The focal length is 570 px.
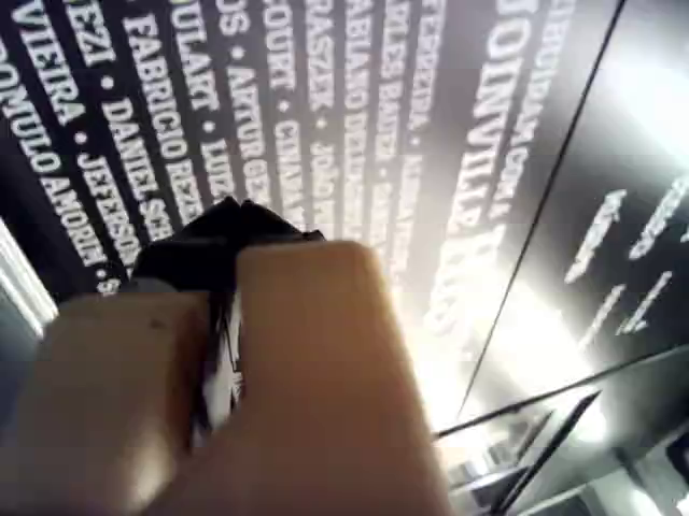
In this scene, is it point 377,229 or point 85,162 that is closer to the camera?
point 85,162

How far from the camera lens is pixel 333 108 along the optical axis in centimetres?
65.2

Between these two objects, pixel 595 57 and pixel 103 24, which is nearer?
pixel 103 24

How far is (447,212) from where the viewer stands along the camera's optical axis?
85.4 cm

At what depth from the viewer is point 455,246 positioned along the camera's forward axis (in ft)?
3.02

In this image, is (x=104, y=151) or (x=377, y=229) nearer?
(x=104, y=151)

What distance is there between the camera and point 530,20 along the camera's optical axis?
644 millimetres

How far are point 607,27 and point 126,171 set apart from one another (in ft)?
1.94

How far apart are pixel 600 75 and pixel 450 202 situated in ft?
0.83

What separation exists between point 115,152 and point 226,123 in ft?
0.40

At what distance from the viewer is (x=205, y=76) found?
1.877 ft

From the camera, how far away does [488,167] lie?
80.4 centimetres

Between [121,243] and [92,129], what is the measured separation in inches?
6.68

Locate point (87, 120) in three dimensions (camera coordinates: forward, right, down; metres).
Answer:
(0.566, -0.228, -0.145)

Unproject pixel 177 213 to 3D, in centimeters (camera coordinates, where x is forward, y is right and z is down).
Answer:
(69.5, -17.0, -6.5)

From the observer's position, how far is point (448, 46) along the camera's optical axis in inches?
25.05

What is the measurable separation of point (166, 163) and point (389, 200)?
0.32 meters

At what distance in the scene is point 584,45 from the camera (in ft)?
2.27

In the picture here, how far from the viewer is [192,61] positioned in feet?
1.83

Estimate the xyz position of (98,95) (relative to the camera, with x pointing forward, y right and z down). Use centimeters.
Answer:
(55.0, -21.1, -16.6)

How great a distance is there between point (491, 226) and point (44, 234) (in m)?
0.65
